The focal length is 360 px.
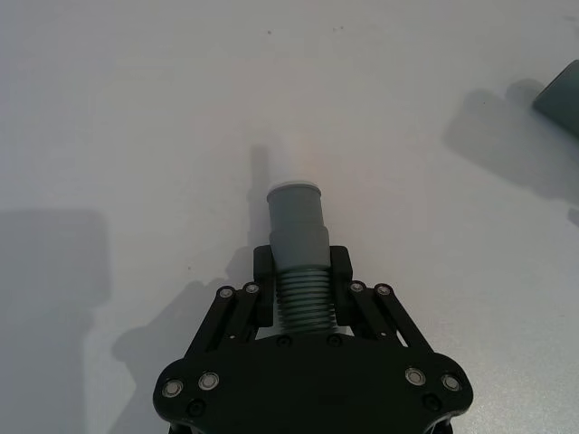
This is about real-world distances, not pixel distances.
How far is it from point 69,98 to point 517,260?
0.27m

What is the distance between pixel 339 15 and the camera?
0.791 ft

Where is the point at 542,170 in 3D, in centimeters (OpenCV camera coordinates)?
(16.2, -3.1, 22.4)

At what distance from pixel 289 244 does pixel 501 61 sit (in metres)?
0.22

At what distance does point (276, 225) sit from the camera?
16.6 centimetres

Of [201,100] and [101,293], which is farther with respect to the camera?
[201,100]

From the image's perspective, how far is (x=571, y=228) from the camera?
8.35 inches

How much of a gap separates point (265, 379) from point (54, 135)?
168mm

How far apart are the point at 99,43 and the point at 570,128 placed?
0.30 meters

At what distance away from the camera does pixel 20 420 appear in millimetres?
144

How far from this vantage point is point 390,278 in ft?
0.61

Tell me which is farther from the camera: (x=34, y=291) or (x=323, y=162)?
(x=323, y=162)

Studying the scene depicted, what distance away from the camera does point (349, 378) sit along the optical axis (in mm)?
101

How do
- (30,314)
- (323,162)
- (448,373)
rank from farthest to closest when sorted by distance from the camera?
1. (323,162)
2. (30,314)
3. (448,373)

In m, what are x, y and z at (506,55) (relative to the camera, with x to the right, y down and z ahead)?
(0.158, -0.119, 0.256)

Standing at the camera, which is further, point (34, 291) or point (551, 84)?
point (551, 84)

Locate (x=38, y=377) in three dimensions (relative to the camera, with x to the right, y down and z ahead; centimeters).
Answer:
(-10.6, 6.8, 15.0)

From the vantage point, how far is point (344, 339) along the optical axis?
115mm

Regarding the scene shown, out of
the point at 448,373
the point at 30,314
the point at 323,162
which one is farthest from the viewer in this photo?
the point at 323,162

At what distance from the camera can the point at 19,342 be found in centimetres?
15.2

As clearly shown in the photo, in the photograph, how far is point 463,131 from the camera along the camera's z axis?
0.23 meters

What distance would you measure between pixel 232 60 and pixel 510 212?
19.1 cm

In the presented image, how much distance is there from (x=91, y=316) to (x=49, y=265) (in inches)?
1.24
